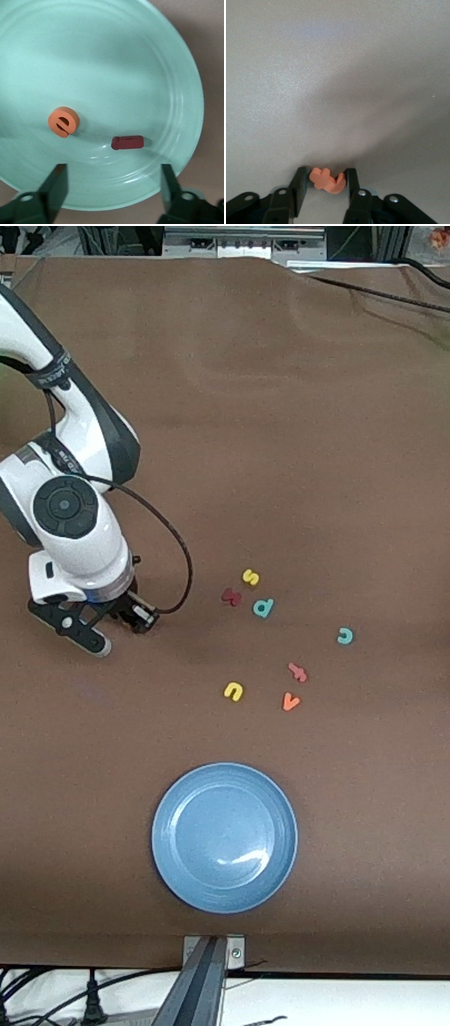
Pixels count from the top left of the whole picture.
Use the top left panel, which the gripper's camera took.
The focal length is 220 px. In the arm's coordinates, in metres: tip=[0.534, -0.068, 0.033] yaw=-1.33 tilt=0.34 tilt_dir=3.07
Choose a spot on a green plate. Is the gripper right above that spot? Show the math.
Green plate: at (69, 41)
Going straight down, the gripper lands at: (119, 149)
Error right in the image: about -0.037 m
Error up in the image: about 0.089 m
Image right, in the arm's axes = (cos(yaw), sin(yaw)) = (cos(-1.33), sin(-1.33)) = (0.238, -0.971)
Image up, in the arm's axes = (-sin(yaw), cos(yaw)) = (0.971, 0.238)
Move = error right * image right + error up * image up = -0.037 * (0.238, -0.971) + 0.089 * (0.971, 0.238) = (0.078, 0.057) m
Goal = tip + move = (0.534, -0.068) + (0.078, 0.057) = (0.612, -0.011) m
Distance to move = sqrt(0.078^2 + 0.057^2) = 0.097 m
Lined up (within 0.02 m)? 0.097 >= 0.02, so no
